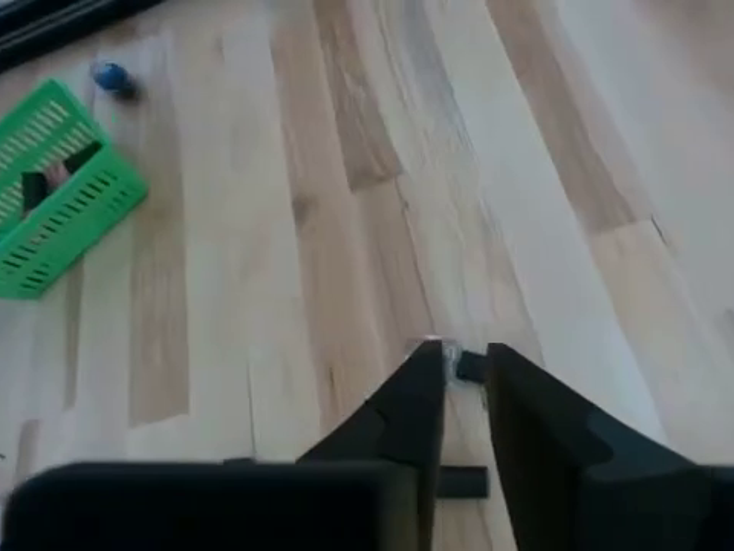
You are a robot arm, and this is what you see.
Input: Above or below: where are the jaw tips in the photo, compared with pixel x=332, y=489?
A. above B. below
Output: A.
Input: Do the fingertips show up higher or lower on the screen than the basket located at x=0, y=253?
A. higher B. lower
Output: B.
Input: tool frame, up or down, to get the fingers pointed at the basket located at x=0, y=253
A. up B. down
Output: B.
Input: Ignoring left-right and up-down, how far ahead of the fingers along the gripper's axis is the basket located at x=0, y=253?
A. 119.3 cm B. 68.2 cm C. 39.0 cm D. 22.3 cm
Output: D.
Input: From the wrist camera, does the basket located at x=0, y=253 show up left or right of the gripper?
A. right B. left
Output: B.
